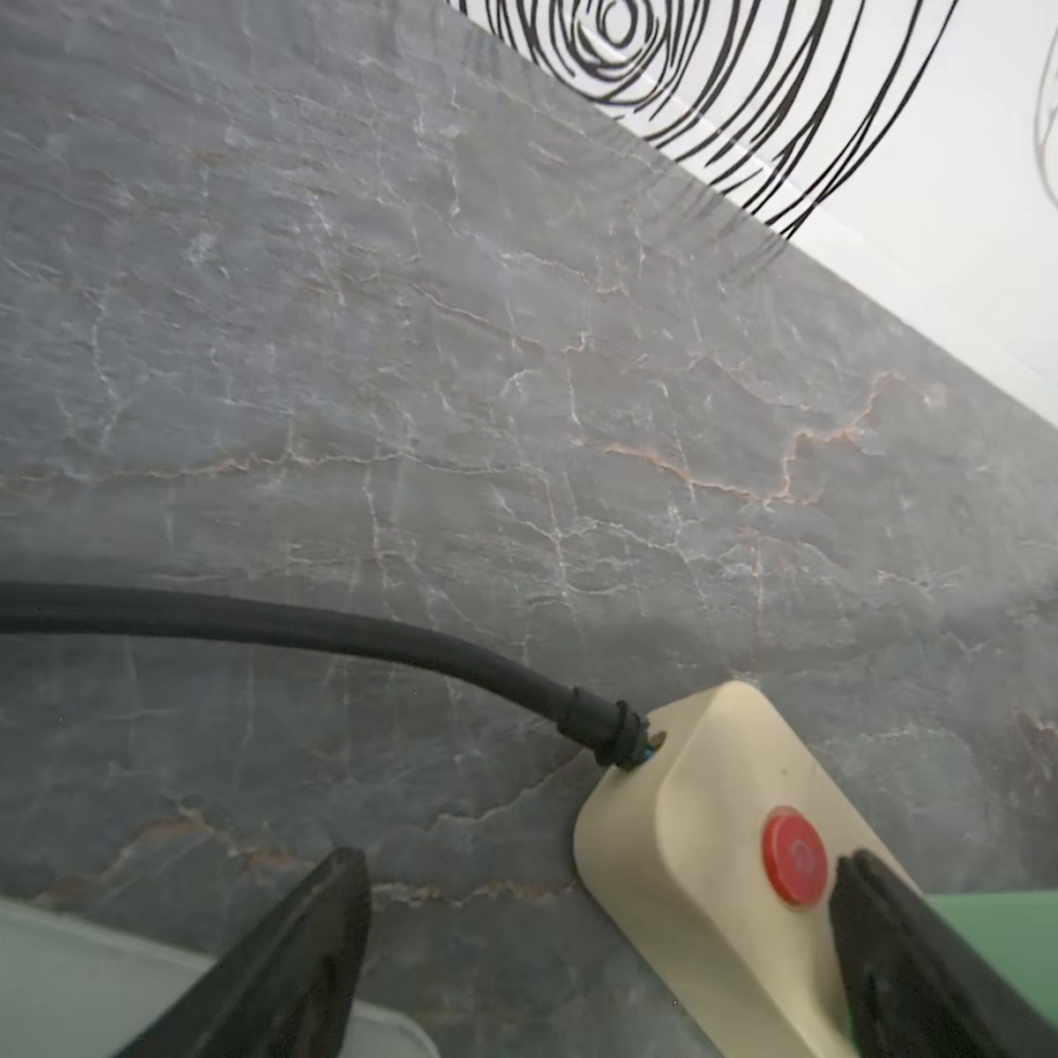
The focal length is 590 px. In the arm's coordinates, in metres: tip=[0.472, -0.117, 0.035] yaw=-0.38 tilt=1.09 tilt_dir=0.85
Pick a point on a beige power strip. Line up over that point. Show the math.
Beige power strip: at (689, 835)
Spot straight below the gripper: (523, 875)
Gap right in the picture ≈ 0.016 m
Gap up in the picture ≈ 0.005 m
Picture right, in the arm's axes = (cos(yaw), sin(yaw)) = (cos(-0.38), sin(-0.38)) = (0.929, -0.371)
Picture up, in the arm's axes = (-sin(yaw), cos(yaw)) = (0.371, 0.929)
Move = gap right × picture right + gap up × picture up = 0.016 × (0.929, -0.371) + 0.005 × (0.371, 0.929) = (0.017, -0.001) m
New position = tip + move = (0.472, -0.117) + (0.017, -0.001) = (0.489, -0.118) m
Length of the move = √(0.017² + (-0.001)²) = 0.017 m
Lined up already (within 0.02 m)? 0.017 < 0.02, so yes
